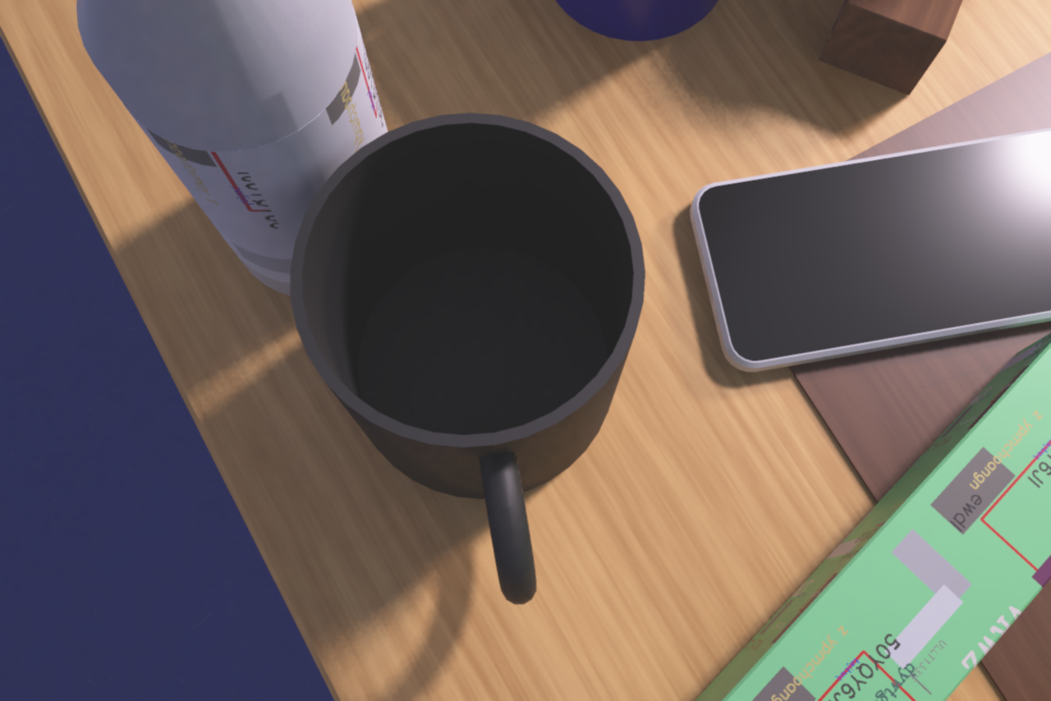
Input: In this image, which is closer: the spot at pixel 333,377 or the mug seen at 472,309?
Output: the spot at pixel 333,377
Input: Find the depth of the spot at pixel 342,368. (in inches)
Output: roughly 12.1 inches
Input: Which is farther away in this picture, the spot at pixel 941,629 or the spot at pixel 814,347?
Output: the spot at pixel 814,347
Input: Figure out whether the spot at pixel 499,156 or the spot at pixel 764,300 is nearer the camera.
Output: the spot at pixel 499,156
